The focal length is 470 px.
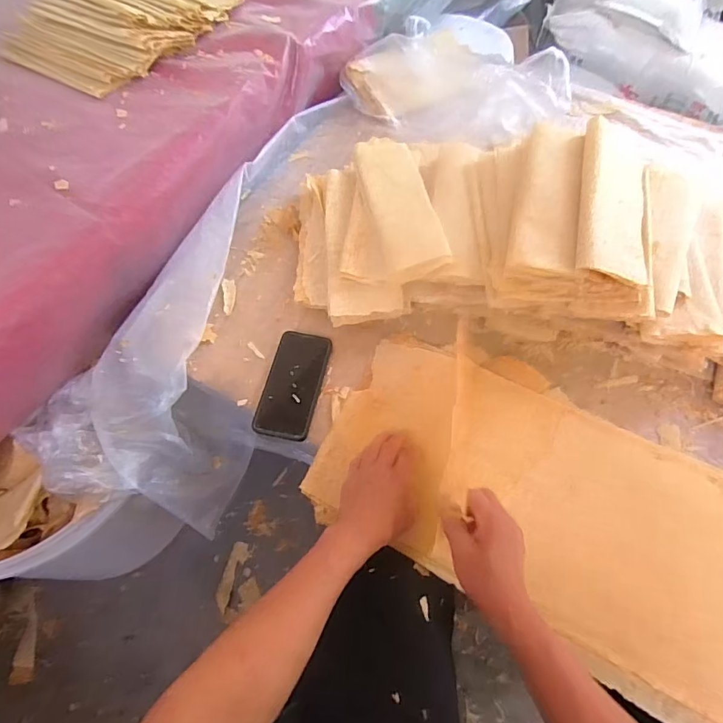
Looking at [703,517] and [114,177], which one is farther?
[114,177]

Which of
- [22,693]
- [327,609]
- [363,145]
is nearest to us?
[327,609]

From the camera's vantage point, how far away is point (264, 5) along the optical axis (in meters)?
0.925

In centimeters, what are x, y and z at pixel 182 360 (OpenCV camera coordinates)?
(-26.1, 0.0, 68.2)

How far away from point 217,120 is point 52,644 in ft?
3.479

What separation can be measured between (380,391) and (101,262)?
1.454 ft

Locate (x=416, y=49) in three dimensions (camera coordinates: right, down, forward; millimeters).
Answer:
(110, -627, 965)

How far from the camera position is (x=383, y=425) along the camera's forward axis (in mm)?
653

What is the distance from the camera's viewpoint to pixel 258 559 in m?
1.017

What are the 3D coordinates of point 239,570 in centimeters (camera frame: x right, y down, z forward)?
(-26.4, 45.5, 100.0)

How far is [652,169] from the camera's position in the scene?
2.363 feet

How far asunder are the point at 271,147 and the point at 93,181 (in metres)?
0.321

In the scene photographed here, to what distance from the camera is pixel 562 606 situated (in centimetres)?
54.9

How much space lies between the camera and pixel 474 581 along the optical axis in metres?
0.434

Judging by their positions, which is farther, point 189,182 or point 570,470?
point 189,182

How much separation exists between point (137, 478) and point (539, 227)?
2.156 ft

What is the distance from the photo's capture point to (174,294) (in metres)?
0.722

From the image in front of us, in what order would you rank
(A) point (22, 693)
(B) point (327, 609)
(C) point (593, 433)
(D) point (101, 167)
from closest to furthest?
(B) point (327, 609), (C) point (593, 433), (D) point (101, 167), (A) point (22, 693)

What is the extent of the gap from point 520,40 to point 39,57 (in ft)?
4.600

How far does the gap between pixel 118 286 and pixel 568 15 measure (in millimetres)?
1743

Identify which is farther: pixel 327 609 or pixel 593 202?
pixel 593 202

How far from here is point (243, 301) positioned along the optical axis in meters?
0.751

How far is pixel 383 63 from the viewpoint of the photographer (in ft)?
3.172
